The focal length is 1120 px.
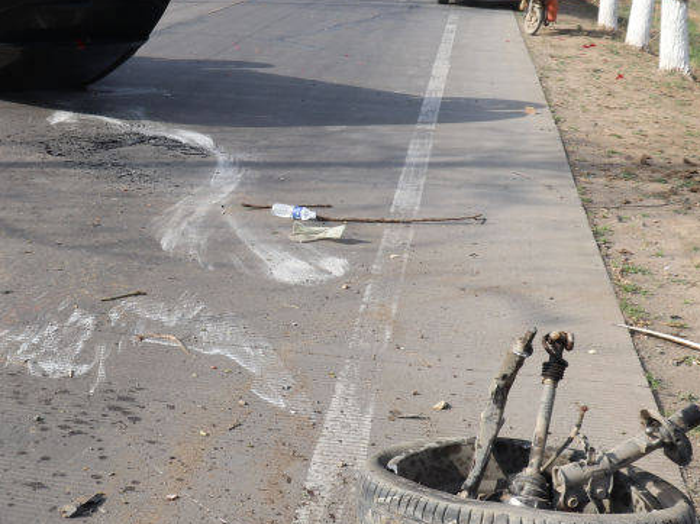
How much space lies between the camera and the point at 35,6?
8246 millimetres

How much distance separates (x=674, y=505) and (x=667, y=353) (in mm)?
2075

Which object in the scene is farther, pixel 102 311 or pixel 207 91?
pixel 207 91

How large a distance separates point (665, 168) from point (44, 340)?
5.79 metres

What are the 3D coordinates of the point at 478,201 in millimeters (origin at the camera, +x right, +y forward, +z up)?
(835, 7533, 400)

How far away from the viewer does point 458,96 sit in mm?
11563

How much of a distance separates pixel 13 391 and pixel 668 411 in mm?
2554

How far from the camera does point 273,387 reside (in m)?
4.54

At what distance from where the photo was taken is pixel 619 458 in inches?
129

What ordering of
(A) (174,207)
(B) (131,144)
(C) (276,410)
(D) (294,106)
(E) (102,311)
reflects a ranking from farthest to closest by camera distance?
(D) (294,106), (B) (131,144), (A) (174,207), (E) (102,311), (C) (276,410)

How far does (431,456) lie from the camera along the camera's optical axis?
11.6 ft

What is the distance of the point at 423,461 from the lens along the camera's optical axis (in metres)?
3.51

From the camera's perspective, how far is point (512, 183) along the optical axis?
8.14 metres

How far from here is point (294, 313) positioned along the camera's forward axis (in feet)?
17.6

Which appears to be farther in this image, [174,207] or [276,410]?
[174,207]

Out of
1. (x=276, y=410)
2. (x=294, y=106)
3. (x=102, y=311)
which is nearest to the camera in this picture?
(x=276, y=410)

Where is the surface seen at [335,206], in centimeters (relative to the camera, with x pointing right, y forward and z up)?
(-10, 717, 36)

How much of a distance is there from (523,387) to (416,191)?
124 inches

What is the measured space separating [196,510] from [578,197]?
16.0 ft

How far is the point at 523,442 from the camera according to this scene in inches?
141

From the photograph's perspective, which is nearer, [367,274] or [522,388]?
[522,388]

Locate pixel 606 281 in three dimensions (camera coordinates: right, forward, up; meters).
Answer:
(1.33, 6.09, -0.10)

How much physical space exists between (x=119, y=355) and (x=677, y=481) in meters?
2.21
